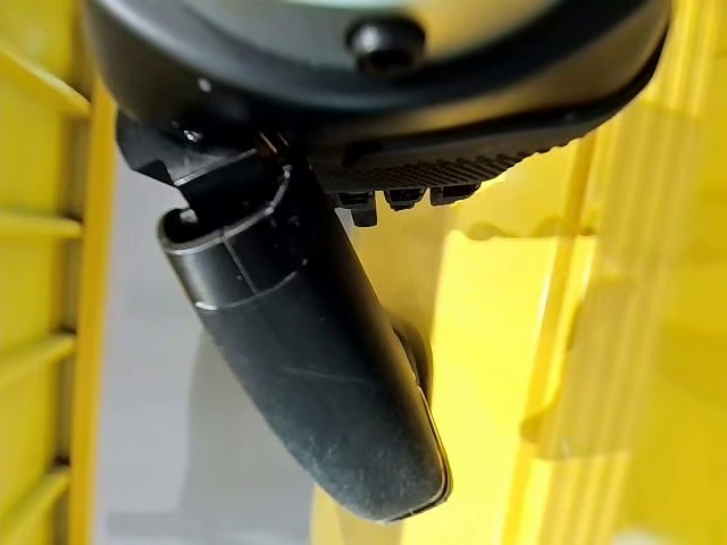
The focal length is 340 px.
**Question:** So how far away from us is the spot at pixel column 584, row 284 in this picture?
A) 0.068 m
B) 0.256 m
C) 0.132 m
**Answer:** C) 0.132 m

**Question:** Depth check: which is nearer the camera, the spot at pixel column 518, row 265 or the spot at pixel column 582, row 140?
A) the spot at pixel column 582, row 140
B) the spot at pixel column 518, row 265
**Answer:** A) the spot at pixel column 582, row 140

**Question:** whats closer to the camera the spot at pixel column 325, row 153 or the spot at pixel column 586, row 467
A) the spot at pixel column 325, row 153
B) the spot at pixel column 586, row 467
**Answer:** A) the spot at pixel column 325, row 153

